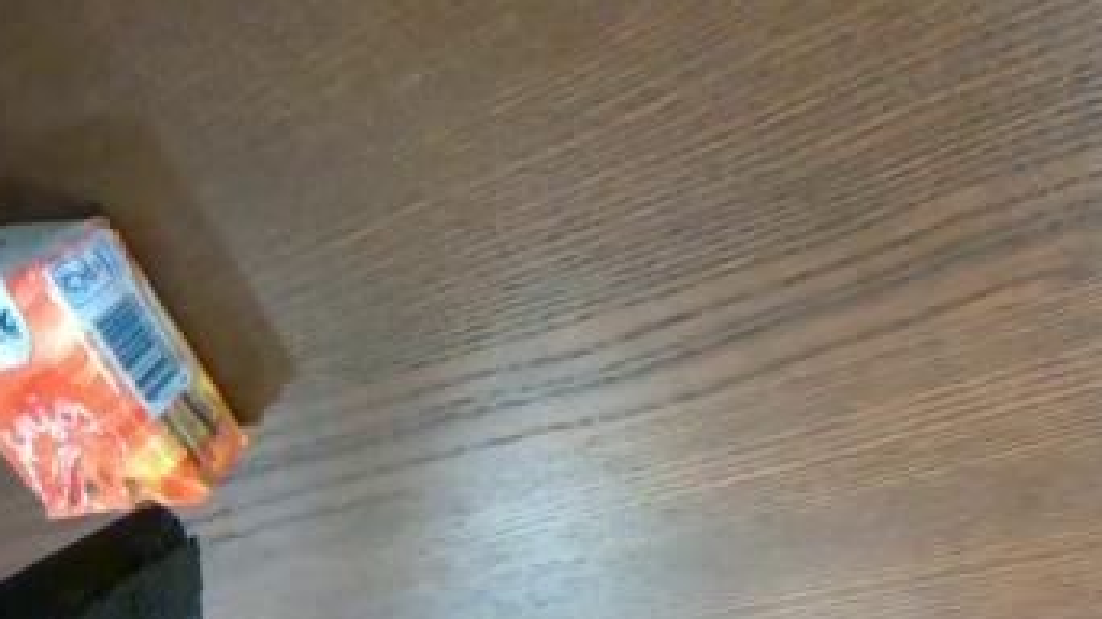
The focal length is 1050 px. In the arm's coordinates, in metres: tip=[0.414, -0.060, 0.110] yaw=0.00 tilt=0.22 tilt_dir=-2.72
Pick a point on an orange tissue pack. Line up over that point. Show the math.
Orange tissue pack: pixel (33, 320)
Where the gripper would land: (822, 72)
Error right in the picture ≈ -0.175 m
Error up in the picture ≈ -0.069 m
Picture right, in the arm's axes = (cos(yaw), sin(yaw)) = (cos(0.00), sin(0.00)) = (1.000, 0.000)
Picture up, in the arm's axes = (-sin(yaw), cos(yaw)) = (0.000, 1.000)
Move = error right · picture right + error up · picture up = -0.175 · (1.000, 0.000) + (-0.069) · (0.000, 1.000) = (-0.175, -0.069) m
Goal = tip + move = (0.414, -0.060) + (-0.175, -0.069) = (0.239, -0.129) m
Distance to move = √((-0.175)² + (-0.069)²) = 0.188 m
Lined up already (within 0.02 m)? 0.188 ≥ 0.02, so no
